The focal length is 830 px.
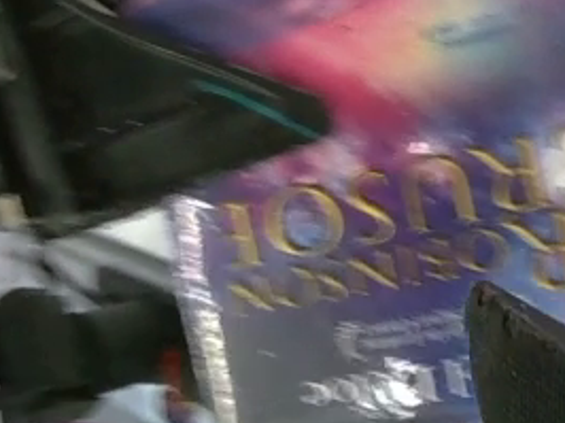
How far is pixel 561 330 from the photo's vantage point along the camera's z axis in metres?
0.118

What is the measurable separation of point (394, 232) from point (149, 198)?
0.072 m

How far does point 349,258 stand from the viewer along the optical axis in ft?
0.793

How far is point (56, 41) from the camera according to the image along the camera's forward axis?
9.54 inches

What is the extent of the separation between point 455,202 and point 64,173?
112 mm

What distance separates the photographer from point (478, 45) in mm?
228

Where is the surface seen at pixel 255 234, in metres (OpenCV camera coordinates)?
(-0.008, 0.007, 0.248)

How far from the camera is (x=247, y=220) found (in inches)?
9.76

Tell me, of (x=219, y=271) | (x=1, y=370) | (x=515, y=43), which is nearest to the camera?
(x=515, y=43)

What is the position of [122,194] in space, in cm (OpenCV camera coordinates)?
(-4.8, -0.5, 24.5)

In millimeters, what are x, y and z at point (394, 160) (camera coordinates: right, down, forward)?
(31, -15, 237)

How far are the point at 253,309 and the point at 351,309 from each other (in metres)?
0.030

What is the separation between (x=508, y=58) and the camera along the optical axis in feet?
0.744

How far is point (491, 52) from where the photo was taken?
0.746 ft

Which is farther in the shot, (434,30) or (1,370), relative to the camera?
(1,370)

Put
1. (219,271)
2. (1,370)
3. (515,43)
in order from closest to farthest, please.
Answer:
(515,43) → (219,271) → (1,370)

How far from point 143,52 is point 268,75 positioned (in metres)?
0.037

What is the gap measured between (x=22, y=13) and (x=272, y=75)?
0.077m

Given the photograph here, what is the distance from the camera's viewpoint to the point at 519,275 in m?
0.233

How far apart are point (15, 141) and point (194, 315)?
76 mm

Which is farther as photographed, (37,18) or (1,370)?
(1,370)

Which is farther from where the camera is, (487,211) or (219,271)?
(219,271)

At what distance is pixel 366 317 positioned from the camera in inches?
9.55
